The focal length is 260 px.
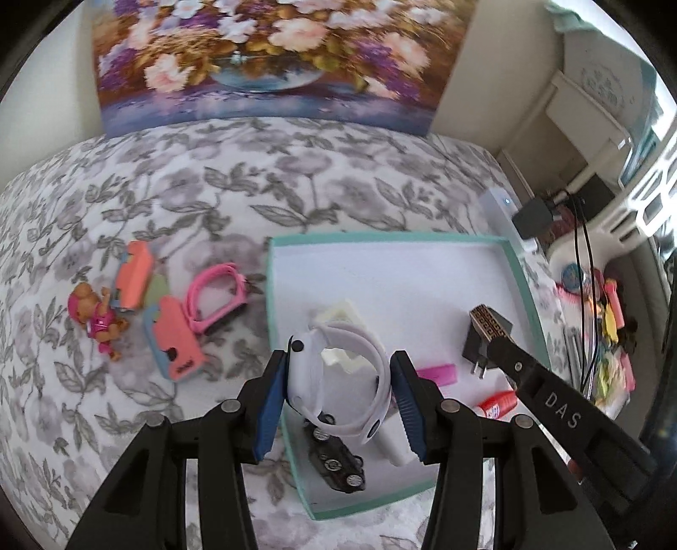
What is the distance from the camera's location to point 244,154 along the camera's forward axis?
290 millimetres

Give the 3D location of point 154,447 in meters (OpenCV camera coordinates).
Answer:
(-0.052, 0.045, 0.050)

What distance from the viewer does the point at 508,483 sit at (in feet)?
0.149

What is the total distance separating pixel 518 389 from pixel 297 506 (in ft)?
0.617

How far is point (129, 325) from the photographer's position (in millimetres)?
185

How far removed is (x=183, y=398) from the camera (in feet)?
0.577

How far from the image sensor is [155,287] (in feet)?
0.638

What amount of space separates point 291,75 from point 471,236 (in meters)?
0.337

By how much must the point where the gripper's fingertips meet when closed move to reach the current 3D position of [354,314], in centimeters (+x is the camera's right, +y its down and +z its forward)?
(1.4, -1.7, 6.8)

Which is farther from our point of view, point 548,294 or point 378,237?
point 548,294

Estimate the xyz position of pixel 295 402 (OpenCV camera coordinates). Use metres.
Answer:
(-0.018, 0.049, 0.105)

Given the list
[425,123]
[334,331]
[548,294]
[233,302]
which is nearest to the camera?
[334,331]

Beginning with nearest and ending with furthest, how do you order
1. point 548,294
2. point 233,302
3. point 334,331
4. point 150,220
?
point 334,331
point 233,302
point 150,220
point 548,294

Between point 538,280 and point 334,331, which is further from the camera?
point 538,280

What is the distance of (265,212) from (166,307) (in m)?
0.139

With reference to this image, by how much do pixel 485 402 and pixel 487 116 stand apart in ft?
1.843

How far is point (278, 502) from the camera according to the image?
0.513 feet

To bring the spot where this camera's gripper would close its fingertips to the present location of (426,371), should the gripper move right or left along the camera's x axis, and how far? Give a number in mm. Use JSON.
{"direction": "right", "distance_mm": 79}

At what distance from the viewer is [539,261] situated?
0.335 m

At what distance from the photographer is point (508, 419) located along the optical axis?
0.217m

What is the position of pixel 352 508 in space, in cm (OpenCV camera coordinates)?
(1.1, 16.7, 14.7)

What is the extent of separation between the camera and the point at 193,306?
197mm

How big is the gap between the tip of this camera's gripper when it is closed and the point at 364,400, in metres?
0.096

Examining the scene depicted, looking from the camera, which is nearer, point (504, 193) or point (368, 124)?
point (504, 193)

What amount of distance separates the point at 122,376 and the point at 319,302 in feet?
0.662

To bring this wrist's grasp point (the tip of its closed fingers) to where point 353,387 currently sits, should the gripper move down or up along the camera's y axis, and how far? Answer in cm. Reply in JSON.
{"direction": "down", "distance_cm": 4.6}

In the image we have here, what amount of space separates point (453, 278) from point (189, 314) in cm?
26.9
